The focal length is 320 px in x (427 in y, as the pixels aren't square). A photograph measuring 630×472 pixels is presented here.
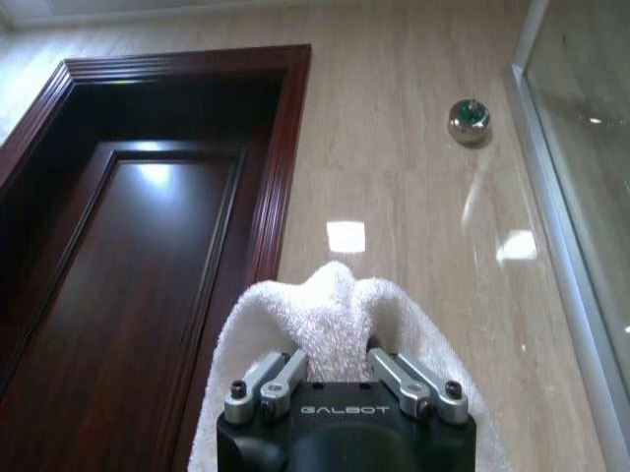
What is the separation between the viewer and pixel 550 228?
59.1 centimetres

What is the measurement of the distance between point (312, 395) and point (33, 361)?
88.1cm

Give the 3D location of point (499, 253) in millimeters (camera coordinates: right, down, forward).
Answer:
(340, 13, 596)

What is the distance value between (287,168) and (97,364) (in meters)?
0.53

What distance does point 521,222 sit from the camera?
2.034ft

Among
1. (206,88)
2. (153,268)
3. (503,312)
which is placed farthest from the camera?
(206,88)

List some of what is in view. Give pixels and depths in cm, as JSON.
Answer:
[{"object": "towel", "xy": [330, 304], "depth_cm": 18.6}]

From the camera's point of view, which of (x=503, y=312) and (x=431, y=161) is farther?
(x=431, y=161)

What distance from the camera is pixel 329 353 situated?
0.565 ft

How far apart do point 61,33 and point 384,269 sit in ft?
4.57

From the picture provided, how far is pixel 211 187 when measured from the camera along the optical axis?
0.89 metres

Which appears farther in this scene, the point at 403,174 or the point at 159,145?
the point at 159,145

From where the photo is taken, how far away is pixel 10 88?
1.07m

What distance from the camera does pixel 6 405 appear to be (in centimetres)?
68.0

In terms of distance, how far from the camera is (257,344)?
0.655ft

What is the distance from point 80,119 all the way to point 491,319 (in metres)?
1.23

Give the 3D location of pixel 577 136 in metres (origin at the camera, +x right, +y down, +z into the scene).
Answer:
(0.484, -0.152, 0.591)

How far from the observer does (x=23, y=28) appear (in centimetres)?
124.3
